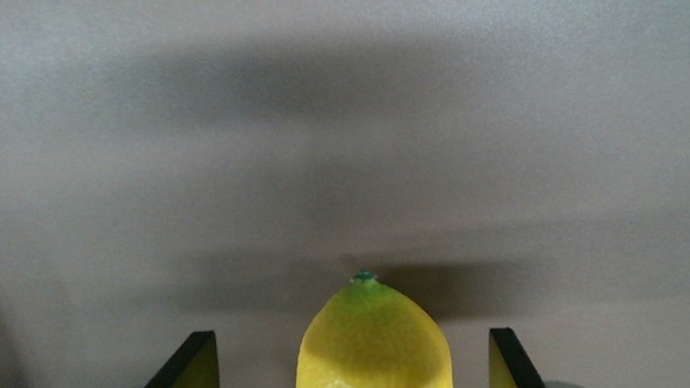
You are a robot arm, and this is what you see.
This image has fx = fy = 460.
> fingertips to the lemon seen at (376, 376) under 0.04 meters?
yes
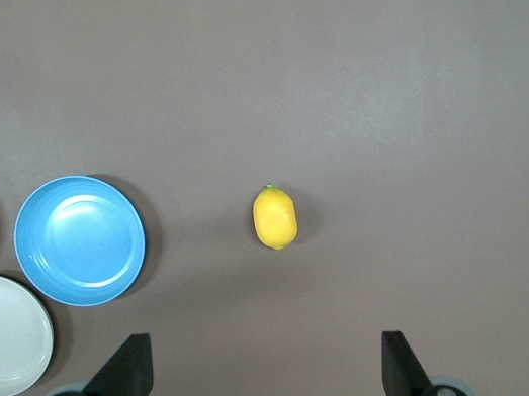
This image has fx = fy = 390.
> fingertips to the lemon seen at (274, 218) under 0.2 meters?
no
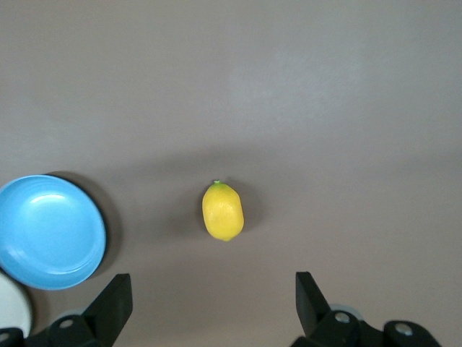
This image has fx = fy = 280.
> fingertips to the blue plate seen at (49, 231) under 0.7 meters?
yes
